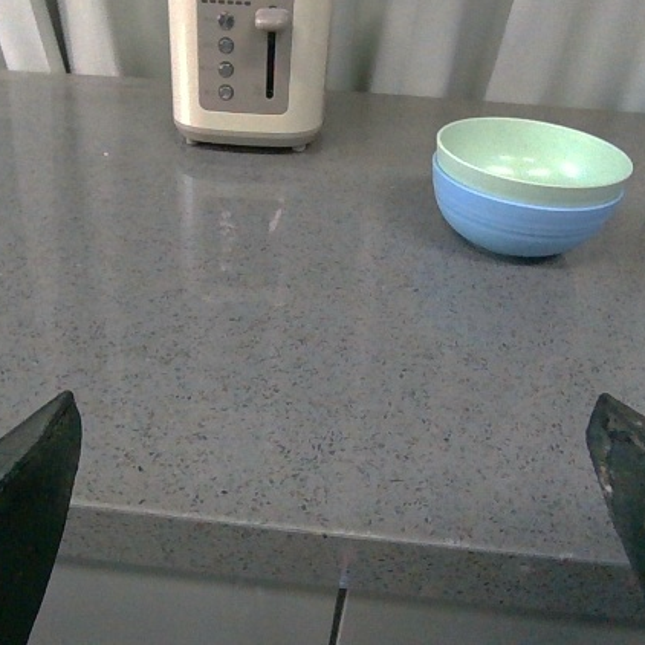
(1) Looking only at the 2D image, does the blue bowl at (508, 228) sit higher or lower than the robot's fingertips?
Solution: In the 2D image, the blue bowl at (508, 228) appears higher than the robot's fingertips.
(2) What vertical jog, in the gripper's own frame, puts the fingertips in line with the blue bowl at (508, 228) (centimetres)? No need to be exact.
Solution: The up/down offset of the blue bowl at (508, 228) from the tool axis, in the gripper's frame, is 10 centimeters down.
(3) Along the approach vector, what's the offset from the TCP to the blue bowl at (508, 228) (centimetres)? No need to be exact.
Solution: The blue bowl lies ahead of the gripper tips, along the gripper axis, by 30 centimeters.
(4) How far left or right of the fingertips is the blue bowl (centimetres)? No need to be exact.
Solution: The side-to-side move that centers the gripper on the blue bowl is 15 centimeters right.
